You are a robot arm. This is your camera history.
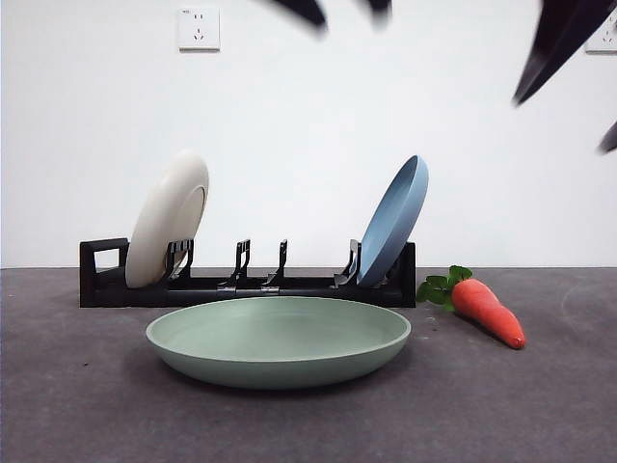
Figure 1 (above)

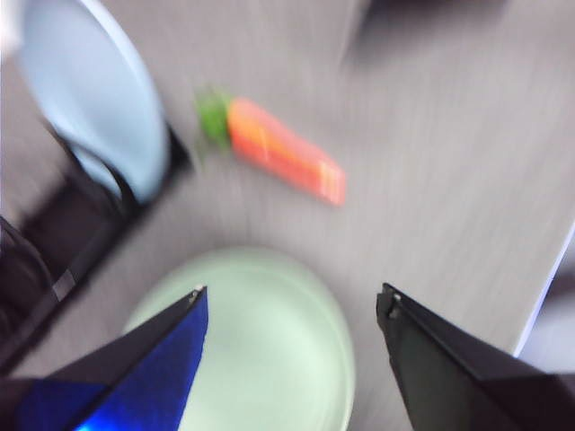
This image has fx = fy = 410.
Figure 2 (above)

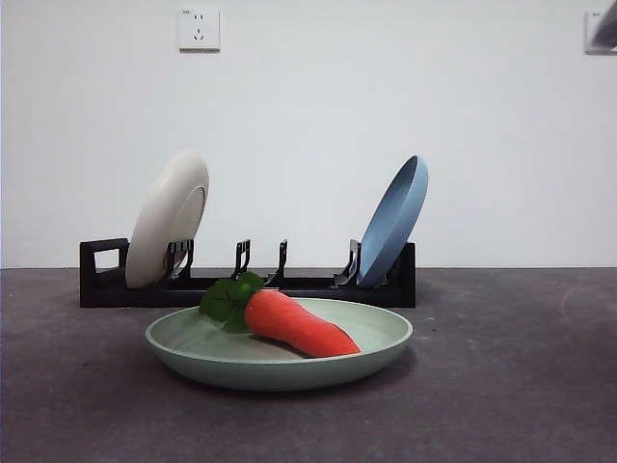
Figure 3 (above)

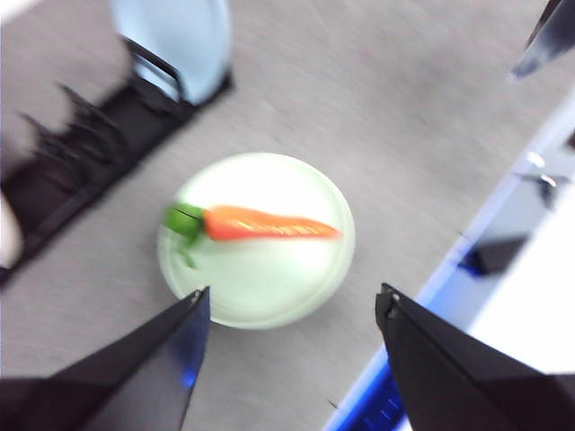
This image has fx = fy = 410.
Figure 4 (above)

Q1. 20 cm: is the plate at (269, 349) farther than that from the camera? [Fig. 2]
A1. Yes.

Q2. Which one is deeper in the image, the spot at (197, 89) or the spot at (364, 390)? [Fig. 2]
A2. spot at (197, 89)

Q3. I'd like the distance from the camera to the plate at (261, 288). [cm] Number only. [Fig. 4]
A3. 42.3

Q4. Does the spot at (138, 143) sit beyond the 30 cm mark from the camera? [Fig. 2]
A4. Yes.

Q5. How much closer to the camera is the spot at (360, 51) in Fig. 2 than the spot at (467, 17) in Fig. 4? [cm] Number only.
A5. 7.8

